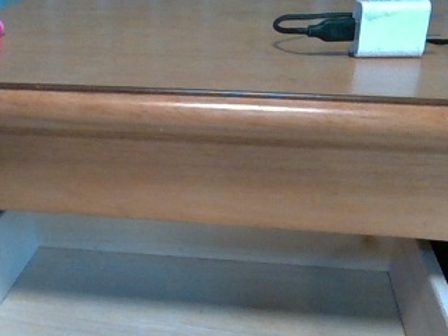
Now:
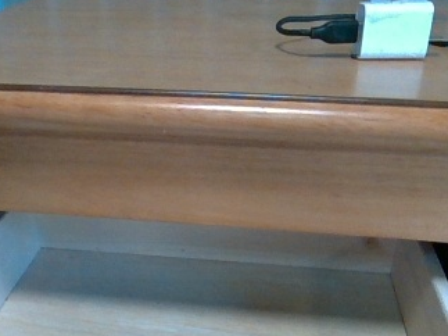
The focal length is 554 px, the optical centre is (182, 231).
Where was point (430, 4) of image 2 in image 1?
[427, 2]
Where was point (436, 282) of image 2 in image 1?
[433, 280]
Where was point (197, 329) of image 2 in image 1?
[195, 328]
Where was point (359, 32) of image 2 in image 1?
[356, 30]
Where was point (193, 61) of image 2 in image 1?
[190, 60]
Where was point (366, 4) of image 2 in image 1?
[363, 3]
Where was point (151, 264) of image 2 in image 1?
[149, 263]
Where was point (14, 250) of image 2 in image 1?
[12, 249]
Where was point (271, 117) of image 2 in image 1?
[268, 115]
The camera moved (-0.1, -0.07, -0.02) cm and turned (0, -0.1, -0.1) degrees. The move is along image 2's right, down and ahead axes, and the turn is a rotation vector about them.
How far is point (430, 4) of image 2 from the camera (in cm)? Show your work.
In image 1: (427, 2)
Lens distortion: small
With the camera's turn undone = (427, 2) rotated by (0, 0.1, 0.1) degrees = (429, 2)
Shift in y = 2 - 4 = -2 px, too small to triangulate
Depth ≈ 34.7 cm
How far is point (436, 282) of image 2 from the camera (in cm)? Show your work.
In image 1: (433, 280)
Lens distortion: small
With the camera's turn undone = (433, 280) rotated by (0, 0.1, 0.1) degrees = (434, 280)
Shift in x = 434 - 436 = -2 px, too small to triangulate
Depth ≈ 36.4 cm
